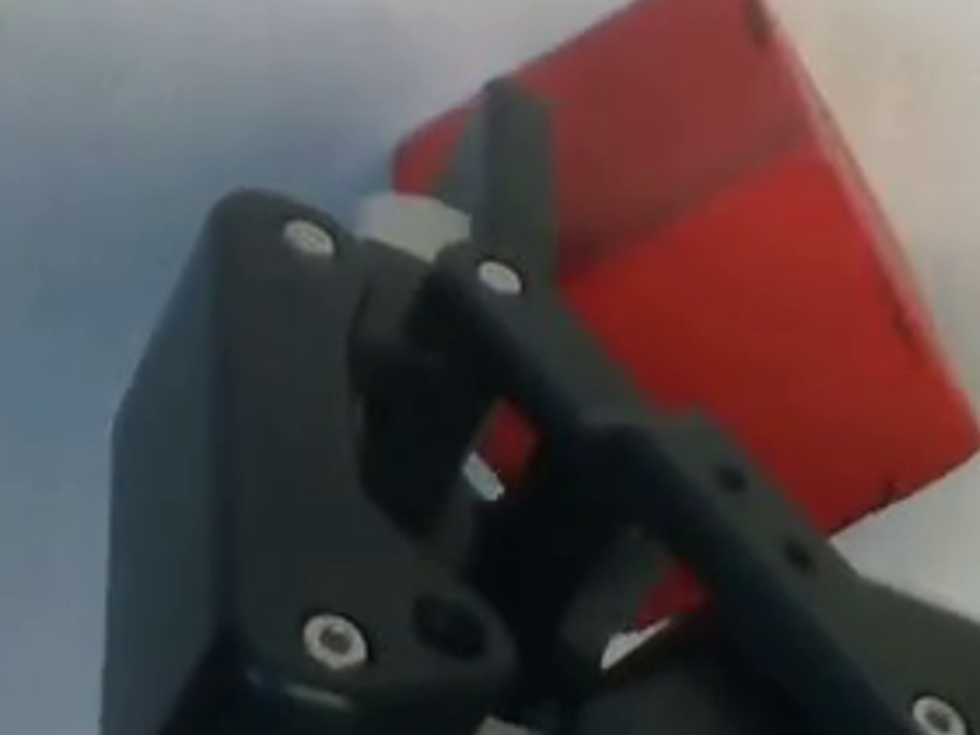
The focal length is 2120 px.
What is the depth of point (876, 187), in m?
0.28
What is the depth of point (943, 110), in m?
0.27
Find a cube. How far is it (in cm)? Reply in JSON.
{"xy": [757, 281], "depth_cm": 22.5}
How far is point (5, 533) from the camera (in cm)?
30.0
